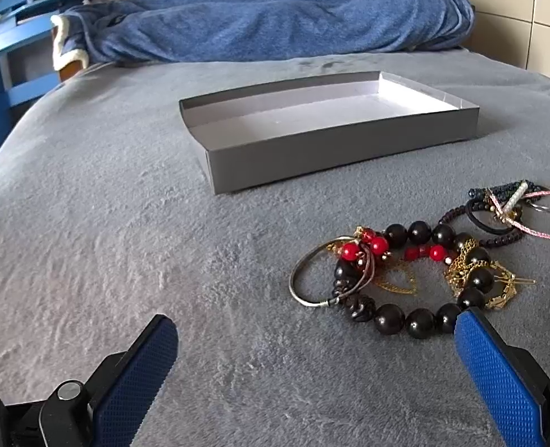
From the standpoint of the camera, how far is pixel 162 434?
11.5 centimetres

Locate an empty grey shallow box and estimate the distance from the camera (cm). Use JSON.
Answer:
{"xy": [346, 151], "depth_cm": 27.9}

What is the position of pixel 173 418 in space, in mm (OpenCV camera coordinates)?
(-43, 79, 121)

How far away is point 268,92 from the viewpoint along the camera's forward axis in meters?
0.418

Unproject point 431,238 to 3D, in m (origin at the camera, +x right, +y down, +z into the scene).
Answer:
(0.093, 0.010, 0.193)

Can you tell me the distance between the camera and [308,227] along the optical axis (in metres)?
0.222

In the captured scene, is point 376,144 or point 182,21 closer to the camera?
point 376,144

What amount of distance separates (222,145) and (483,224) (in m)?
0.256

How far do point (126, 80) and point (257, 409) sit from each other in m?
0.832

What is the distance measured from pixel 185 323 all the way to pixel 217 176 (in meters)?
0.119

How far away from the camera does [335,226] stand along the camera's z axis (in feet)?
0.726

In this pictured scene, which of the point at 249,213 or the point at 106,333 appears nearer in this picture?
the point at 106,333

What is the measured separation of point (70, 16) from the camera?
76.6cm

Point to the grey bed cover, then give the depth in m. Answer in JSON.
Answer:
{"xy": [93, 241], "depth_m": 0.229}

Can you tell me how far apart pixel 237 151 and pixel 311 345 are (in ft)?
0.489

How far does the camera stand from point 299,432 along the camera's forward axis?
0.372 ft

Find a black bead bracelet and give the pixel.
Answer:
(408, 320)

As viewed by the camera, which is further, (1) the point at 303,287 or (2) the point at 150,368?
(1) the point at 303,287

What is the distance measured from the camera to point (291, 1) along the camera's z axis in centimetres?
93.6

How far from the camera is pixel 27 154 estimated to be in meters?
0.375

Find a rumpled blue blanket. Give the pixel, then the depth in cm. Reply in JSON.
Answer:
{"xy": [273, 10], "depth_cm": 91.2}
